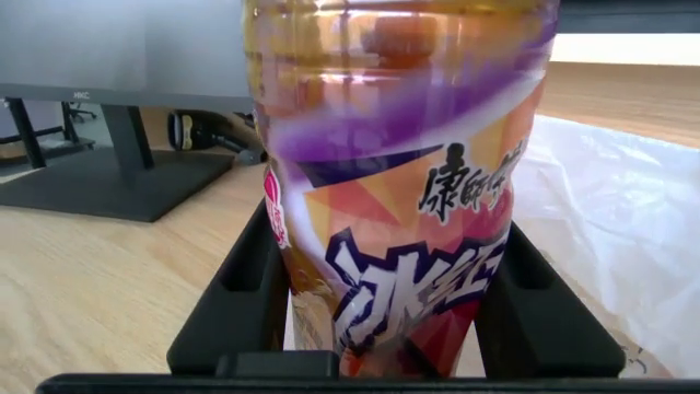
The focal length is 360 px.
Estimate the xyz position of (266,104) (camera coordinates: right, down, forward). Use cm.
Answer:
(-1.6, -1.7, 6.8)

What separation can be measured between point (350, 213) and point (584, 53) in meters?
0.268

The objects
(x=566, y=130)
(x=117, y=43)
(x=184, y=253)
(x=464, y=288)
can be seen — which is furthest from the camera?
(x=117, y=43)

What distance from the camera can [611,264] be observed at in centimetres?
18.2

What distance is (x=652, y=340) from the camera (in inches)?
7.09

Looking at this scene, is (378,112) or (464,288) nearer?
(378,112)

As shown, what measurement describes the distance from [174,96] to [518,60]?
1.285 ft

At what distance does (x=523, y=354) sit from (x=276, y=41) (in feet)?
0.245

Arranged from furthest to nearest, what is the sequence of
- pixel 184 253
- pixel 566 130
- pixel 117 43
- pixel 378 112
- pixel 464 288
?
pixel 117 43 > pixel 184 253 > pixel 566 130 > pixel 464 288 > pixel 378 112

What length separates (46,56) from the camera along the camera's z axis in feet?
1.328

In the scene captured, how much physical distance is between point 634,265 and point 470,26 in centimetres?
18.3

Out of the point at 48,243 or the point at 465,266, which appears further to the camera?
the point at 48,243

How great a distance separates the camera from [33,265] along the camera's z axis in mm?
304

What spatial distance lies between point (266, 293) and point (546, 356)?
2.23 inches

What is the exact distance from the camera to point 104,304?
0.261 metres

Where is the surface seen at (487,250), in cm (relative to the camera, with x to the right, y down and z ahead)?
(3.0, 1.2, 7.7)

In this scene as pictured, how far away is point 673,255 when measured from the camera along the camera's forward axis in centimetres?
16.4

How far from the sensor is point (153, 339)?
23.1 centimetres

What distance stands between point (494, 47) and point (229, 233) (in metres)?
0.330

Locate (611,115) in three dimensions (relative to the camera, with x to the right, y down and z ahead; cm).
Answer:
(25.3, -7.8, 33.9)

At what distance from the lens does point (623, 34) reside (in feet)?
0.772

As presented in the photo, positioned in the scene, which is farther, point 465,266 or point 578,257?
point 578,257

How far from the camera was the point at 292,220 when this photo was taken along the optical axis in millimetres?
75
